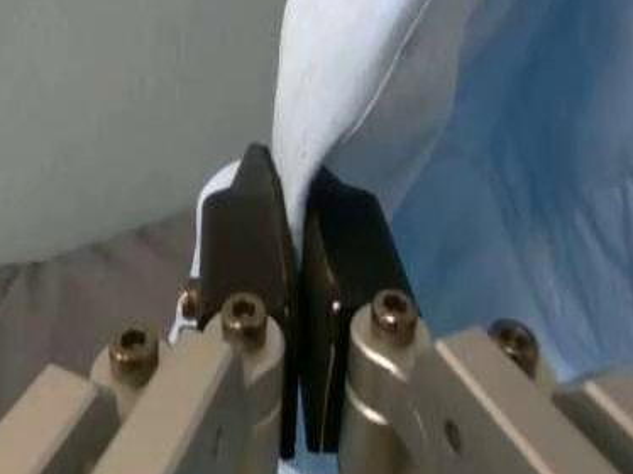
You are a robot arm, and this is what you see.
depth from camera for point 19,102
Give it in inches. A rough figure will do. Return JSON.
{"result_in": 18}
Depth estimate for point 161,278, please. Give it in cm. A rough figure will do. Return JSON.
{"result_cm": 47}
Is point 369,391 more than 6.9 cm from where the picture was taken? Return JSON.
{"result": true}
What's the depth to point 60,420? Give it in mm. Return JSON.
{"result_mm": 70}
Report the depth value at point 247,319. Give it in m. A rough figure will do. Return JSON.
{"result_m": 0.09}
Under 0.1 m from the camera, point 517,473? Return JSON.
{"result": true}
